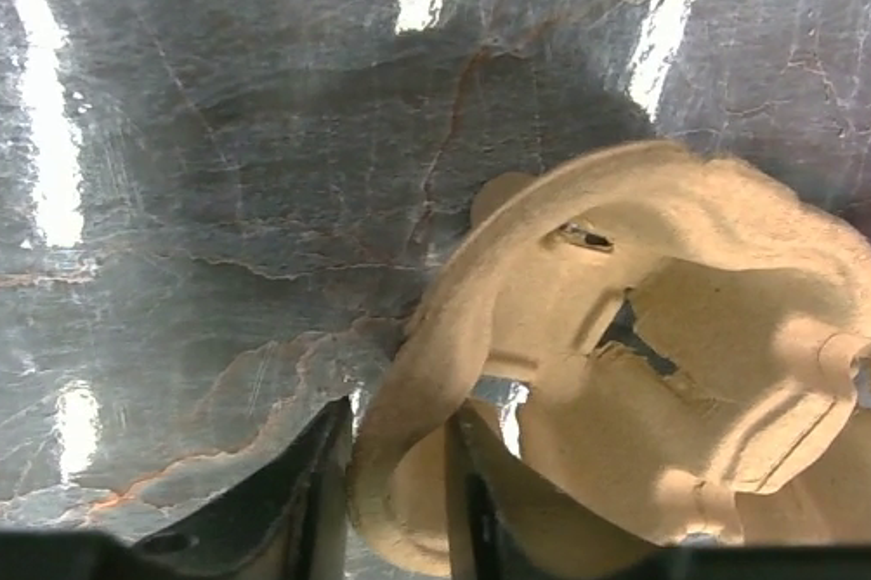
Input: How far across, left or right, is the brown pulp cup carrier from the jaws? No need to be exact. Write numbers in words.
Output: Seventy-nine millimetres right.
